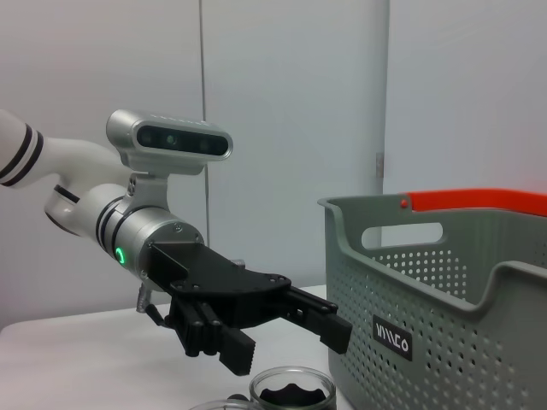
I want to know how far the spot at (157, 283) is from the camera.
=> 38.6 cm.
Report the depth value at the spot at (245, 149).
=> 80.8 cm.
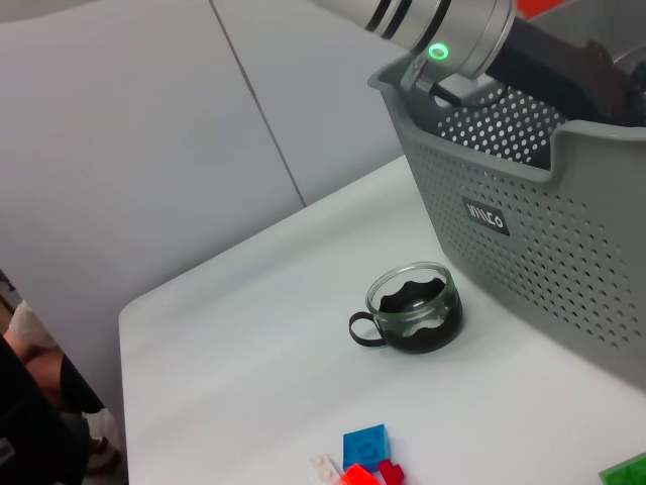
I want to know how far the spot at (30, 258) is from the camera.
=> 78.4 cm.
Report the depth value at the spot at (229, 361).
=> 61.4 cm.
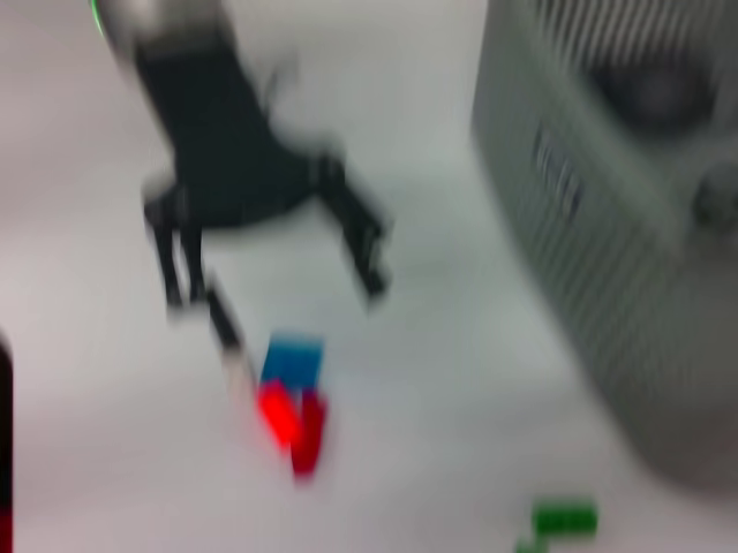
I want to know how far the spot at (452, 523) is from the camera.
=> 37.8 cm.
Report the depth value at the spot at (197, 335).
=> 44.9 cm.
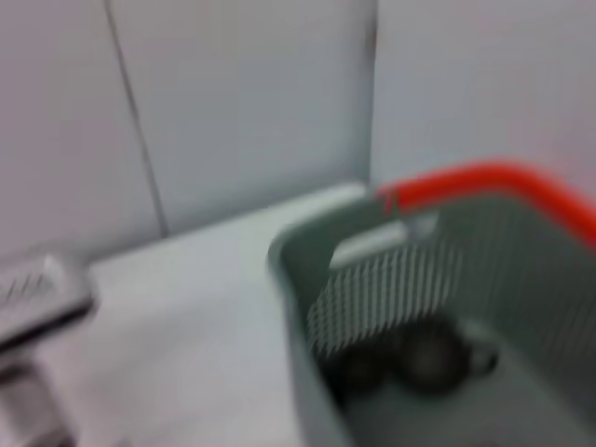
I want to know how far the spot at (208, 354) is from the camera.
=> 59.3 cm.
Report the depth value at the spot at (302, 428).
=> 51.4 cm.
